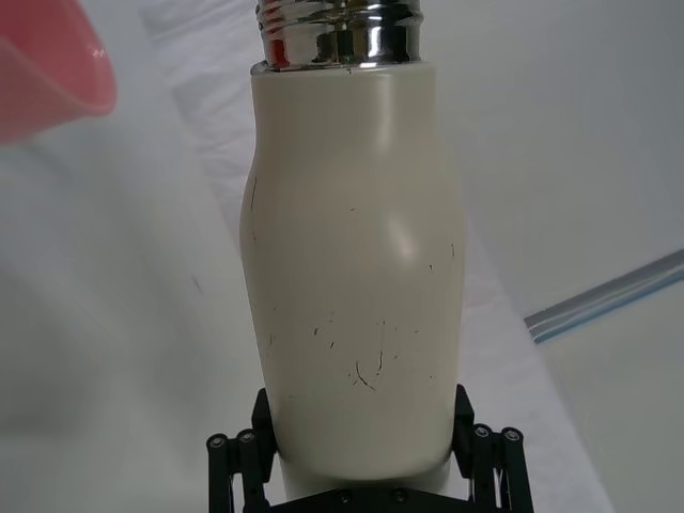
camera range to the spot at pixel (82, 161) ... 27.0 cm.
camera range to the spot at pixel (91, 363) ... 19.5 cm.
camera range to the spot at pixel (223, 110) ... 60.6 cm.
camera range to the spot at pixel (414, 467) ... 14.3 cm.
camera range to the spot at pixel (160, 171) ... 39.8 cm.
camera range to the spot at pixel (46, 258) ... 19.8 cm.
